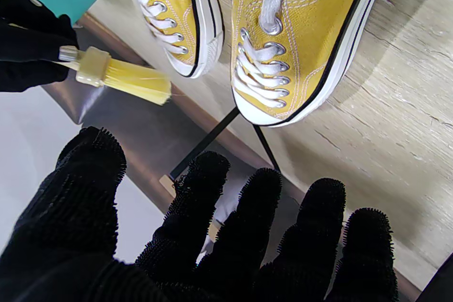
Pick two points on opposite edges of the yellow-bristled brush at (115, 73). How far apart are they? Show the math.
Physical span ≈ 8.9 cm
Edge pixels: (74, 60), (170, 92)
Apparent span = √((170 − 74)² + (92 − 60)²) = 101 px
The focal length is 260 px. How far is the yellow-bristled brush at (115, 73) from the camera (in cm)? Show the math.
Depth = focal length × physical span / apparent span = 260 × 8.9 / 101 = 22.9 cm
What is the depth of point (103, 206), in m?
0.073
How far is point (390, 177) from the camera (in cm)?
25.0
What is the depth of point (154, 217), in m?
0.532
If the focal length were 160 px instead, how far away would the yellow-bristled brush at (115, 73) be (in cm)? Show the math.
Depth = focal length × physical span / apparent span = 160 × 8.9 / 101 = 14.1 cm
